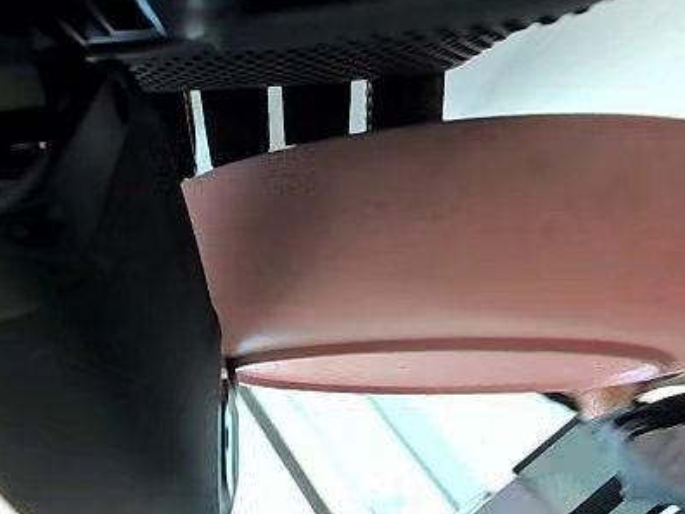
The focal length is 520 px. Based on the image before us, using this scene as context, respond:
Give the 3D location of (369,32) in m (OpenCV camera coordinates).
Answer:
(0.003, -0.026, 0.060)

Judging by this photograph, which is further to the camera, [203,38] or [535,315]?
[535,315]

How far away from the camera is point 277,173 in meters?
0.078

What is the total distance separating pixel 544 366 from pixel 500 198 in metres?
0.096

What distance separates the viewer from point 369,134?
77 mm

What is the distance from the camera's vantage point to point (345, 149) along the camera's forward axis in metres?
0.077

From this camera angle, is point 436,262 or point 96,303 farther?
point 436,262

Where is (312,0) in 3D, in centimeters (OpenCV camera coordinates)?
(-0.3, -2.7, 5.3)

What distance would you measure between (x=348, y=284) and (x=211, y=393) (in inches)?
1.01

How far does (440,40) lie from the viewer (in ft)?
0.241

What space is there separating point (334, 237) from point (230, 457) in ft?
0.139

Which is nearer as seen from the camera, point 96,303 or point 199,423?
point 96,303

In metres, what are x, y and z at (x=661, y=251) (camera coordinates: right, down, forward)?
(0.046, -0.001, 0.084)

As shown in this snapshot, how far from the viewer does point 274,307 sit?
8.2 cm

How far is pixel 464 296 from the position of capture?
8.1cm

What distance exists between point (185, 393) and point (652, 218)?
7.0 centimetres

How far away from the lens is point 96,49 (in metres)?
0.054

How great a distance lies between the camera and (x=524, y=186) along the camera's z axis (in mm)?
79

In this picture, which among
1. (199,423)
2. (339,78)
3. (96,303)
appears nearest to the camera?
(96,303)

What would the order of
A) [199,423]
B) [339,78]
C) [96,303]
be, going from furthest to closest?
[339,78]
[199,423]
[96,303]

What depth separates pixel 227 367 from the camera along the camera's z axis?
0.091m

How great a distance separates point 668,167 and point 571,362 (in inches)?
3.55

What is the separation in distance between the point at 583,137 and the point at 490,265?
0.073 feet
